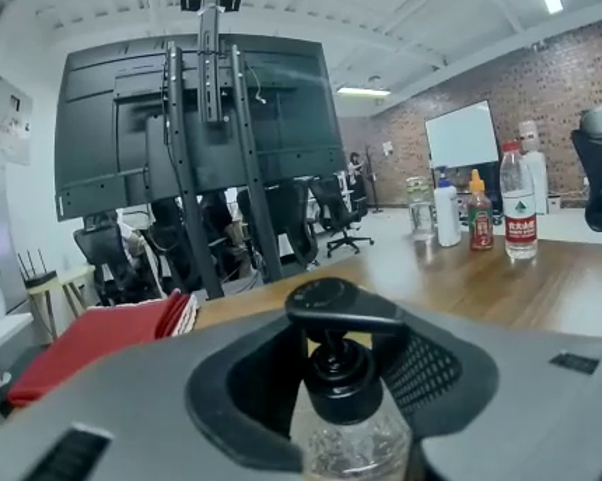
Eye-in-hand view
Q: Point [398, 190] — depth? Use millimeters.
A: Looks like 4862 mm.
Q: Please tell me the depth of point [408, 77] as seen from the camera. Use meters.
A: The camera is 3.387 m from point [408, 77].
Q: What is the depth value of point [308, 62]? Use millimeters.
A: Approximately 821 mm.
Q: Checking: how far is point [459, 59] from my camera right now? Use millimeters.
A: It's about 2270 mm away.
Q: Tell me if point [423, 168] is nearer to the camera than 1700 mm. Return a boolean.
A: False
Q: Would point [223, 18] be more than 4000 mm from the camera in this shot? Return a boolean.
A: False
